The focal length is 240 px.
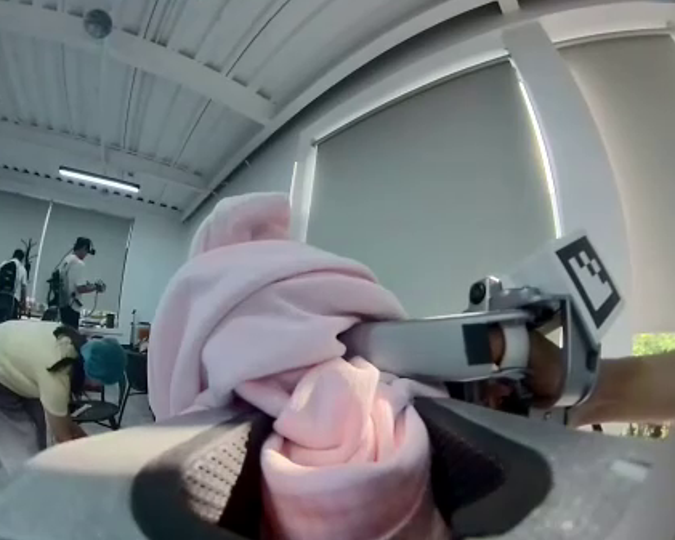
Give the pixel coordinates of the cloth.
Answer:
[345, 443]

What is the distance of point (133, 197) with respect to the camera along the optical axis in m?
3.769

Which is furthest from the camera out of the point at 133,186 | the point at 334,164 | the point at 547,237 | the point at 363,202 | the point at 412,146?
the point at 133,186

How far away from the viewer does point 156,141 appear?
2.339 m

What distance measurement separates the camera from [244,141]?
2354 millimetres

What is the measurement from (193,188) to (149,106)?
141.2 centimetres

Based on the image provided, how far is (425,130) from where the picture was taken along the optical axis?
1.235 m

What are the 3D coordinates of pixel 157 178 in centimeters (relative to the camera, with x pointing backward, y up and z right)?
(-278.0, 126.6, -244.4)

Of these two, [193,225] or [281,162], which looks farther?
[193,225]

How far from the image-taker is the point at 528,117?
2.767 feet

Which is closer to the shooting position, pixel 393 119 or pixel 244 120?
pixel 393 119

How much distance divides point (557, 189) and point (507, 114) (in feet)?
1.582

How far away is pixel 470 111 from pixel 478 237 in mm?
719

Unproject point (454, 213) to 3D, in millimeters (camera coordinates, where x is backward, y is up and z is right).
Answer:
(-1054, 269, 548)

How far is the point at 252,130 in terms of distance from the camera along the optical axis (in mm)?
2265

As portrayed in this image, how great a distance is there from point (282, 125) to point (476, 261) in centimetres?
212.1

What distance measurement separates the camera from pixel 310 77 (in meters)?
1.558

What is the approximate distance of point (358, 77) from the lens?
1.464 meters
